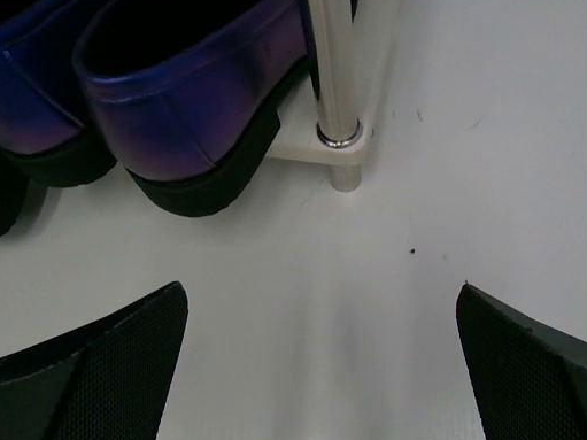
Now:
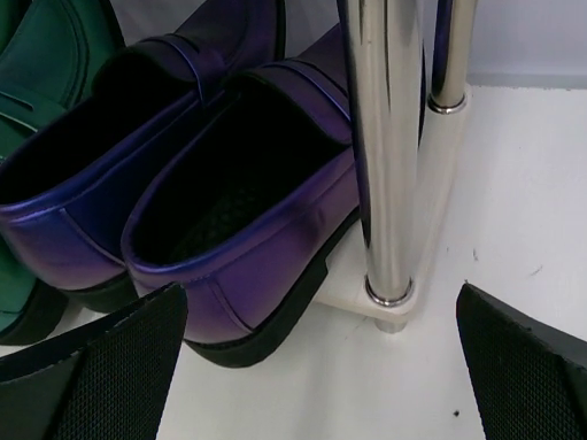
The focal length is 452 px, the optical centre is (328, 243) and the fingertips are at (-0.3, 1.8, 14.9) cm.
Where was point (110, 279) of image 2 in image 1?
[68, 141]
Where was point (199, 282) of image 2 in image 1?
[154, 96]
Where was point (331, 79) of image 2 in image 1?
out of view
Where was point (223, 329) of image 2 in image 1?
[183, 160]
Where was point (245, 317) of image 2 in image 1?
[205, 146]
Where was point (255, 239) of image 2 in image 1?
[206, 59]
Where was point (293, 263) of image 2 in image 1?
[246, 98]
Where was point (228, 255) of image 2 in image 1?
[182, 69]
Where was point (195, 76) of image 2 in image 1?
out of view
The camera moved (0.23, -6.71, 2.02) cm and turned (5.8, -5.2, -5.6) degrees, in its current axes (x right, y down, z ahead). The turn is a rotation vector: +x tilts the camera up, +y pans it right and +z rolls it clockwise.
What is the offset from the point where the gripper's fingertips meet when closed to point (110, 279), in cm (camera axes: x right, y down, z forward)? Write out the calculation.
Same point in image 1: (68, 141)
Lens distortion: small
Corrected for the turn = (68, 141) rotated by (-5.8, 5.2, 5.6) degrees = (132, 170)
Shift in y = 170 − 279 = -109 px
Pixels from centre = 170 − 243 = -73 px
Depth = (focal length × move down − pixels from centre × move ahead) ÷ shift = (452 × (-6.71) − (-73) × 2.02) ÷ (-109) = (-3032.92 − (-147.46)) ÷ (-109) = -2885.46 ÷ (-109) = 26.5 cm
Right of the camera = (x − centre x) × depth ÷ focal length = (110 − 328) × 26.5 ÷ 452 = -12.8 cm
Down from the camera = (y − centre y) × depth ÷ focal length = (279 − 243) × 26.5 ÷ 452 = 2.1 cm
Offset = (right, down, depth) − fingertips = (-12.8, 2.1, 26.5) − (-0.3, 1.8, 14.9) = (-12.5, 0.3, 11.6) cm
Would the fingertips close on that exact spot? no
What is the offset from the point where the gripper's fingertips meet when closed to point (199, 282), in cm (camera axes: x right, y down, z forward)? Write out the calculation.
Same point in image 1: (154, 96)
Lens distortion: small
Corrected for the turn = (154, 96) rotated by (-5.8, 5.2, 5.6) degrees = (216, 135)
Shift in y = 135 − 282 = -147 px
Pixels from centre = 135 − 243 = -108 px
Depth = (focal length × move down − pixels from centre × move ahead) ÷ shift = (452 × (-6.71) − (-108) × 2.02) ÷ (-147) = (-3032.92 − (-218.16)) ÷ (-147) = -2814.76 ÷ (-147) = 19.1 cm
Right of the camera = (x − centre x) × depth ÷ focal length = (199 − 328) × 19.1 ÷ 452 = -5.5 cm
Down from the camera = (y − centre y) × depth ÷ focal length = (282 − 243) × 19.1 ÷ 452 = 1.6 cm
Offset = (right, down, depth) − fingertips = (-5.5, 1.6, 19.1) − (-0.3, 1.8, 14.9) = (-5.2, -0.2, 4.2) cm
Would the fingertips close on that exact spot? no
